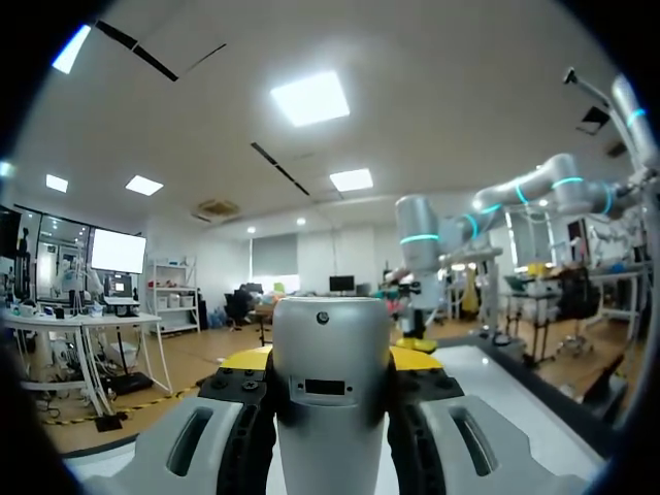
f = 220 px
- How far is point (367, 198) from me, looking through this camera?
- about 4.07 metres
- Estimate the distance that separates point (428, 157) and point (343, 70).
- about 1.86 metres
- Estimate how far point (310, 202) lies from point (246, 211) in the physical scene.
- about 1.41 metres
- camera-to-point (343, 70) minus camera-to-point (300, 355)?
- about 1.27 metres
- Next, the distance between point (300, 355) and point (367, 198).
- about 4.20 metres
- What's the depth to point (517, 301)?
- about 2.18 metres
